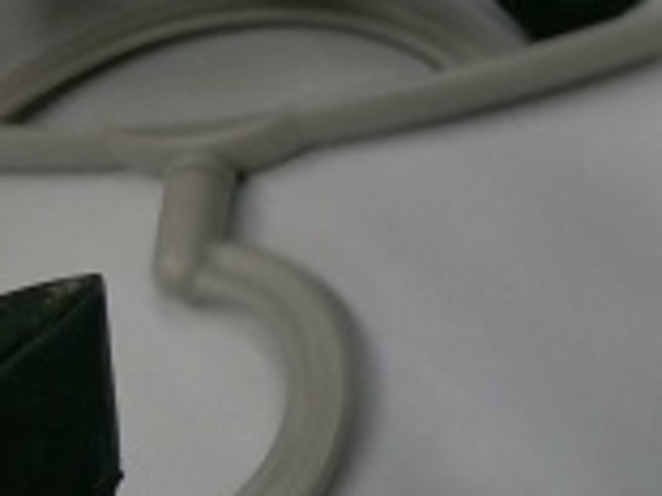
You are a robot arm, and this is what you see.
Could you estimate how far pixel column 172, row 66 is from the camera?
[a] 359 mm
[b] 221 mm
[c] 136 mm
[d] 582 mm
b

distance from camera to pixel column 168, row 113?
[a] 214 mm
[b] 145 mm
a

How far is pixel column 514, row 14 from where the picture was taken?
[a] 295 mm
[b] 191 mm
b

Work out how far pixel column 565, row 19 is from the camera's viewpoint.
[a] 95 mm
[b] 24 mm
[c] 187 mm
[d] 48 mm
c

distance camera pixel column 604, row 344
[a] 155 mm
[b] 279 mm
a

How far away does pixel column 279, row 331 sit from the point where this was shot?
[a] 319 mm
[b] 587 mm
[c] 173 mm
c

